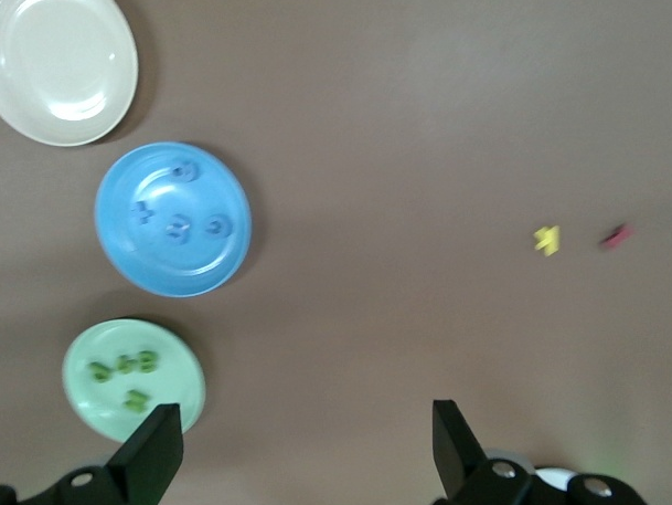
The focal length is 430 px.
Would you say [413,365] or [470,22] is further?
[413,365]

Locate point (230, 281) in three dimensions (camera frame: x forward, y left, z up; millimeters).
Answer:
(583, 145, -39)

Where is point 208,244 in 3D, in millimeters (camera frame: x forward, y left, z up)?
(564, 169, 10)

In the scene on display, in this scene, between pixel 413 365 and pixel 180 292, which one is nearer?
pixel 180 292

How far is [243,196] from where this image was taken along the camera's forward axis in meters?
0.53

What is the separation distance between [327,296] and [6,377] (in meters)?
0.51

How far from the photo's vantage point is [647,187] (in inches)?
20.62

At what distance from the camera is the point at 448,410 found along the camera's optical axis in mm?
135

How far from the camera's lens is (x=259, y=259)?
0.57 metres

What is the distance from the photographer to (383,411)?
623 millimetres

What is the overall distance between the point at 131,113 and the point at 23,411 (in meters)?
0.50

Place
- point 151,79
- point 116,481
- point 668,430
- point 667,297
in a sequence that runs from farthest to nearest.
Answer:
point 668,430 > point 667,297 > point 151,79 > point 116,481

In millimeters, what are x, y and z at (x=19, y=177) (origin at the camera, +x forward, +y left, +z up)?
(562, 421, 100)

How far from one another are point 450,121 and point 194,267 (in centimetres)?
37.9

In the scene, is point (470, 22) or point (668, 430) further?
point (668, 430)

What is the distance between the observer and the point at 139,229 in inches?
22.16

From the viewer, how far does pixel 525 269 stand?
55.8 centimetres

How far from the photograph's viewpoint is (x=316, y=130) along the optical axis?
0.53 metres

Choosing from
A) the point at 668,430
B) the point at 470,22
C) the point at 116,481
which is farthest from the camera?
the point at 668,430

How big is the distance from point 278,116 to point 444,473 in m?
0.47

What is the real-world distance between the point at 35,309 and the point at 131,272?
181mm

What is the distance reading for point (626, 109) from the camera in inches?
19.79

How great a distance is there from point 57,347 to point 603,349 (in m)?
0.78
